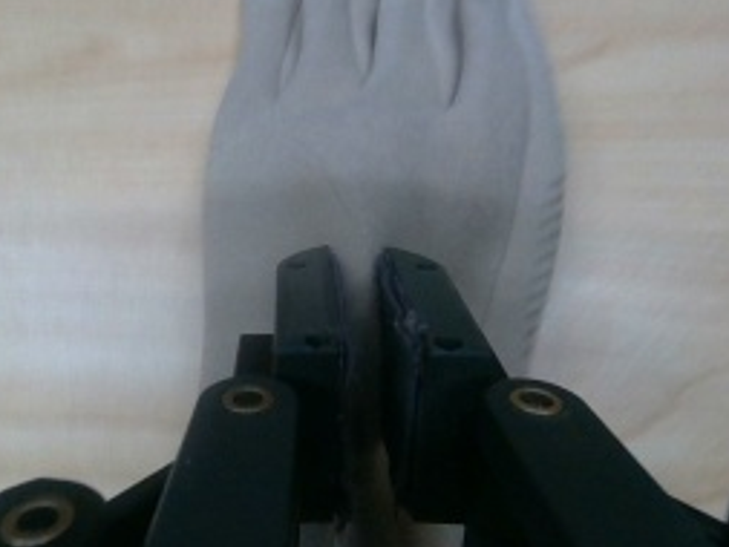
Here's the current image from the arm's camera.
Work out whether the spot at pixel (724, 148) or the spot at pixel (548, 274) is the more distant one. the spot at pixel (724, 148)
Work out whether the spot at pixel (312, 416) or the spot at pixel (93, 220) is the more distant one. the spot at pixel (93, 220)
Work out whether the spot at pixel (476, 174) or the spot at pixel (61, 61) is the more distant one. the spot at pixel (61, 61)
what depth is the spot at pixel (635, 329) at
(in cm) about 15.1 cm
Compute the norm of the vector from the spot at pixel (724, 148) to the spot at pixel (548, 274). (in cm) about 7.1 cm
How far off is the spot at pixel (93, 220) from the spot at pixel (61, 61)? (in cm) about 6.0 cm
